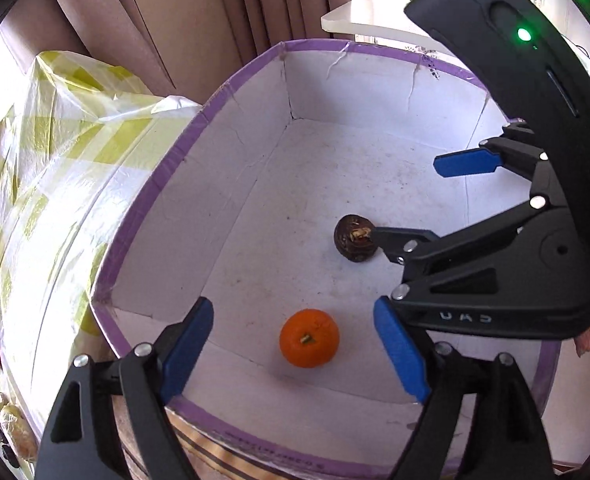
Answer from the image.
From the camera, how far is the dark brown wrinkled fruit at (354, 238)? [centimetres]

Looks like 20.3 centimetres.

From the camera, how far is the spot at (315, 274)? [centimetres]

Looks like 21.1 centimetres.

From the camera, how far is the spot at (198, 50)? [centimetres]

Looks like 46.7 centimetres.

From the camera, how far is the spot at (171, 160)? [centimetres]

Looks like 13.5 centimetres.

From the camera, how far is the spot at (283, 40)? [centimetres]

Looks like 52.9 centimetres.

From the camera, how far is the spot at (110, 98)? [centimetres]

Looks like 17.6 centimetres.

